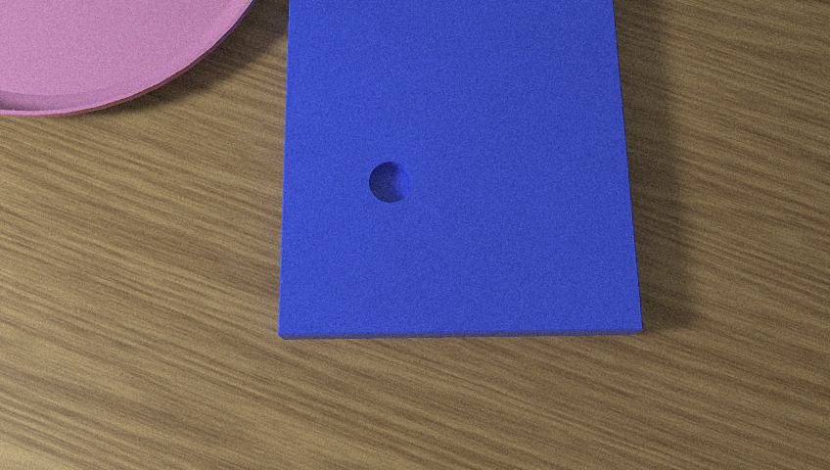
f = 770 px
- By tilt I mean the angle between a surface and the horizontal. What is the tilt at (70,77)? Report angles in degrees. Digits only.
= 0
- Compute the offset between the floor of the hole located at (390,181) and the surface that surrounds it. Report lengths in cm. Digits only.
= 0.5
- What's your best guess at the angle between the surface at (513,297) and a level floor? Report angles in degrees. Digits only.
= 0
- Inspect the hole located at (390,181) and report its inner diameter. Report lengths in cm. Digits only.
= 1.4
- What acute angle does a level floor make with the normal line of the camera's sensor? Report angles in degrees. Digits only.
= 75
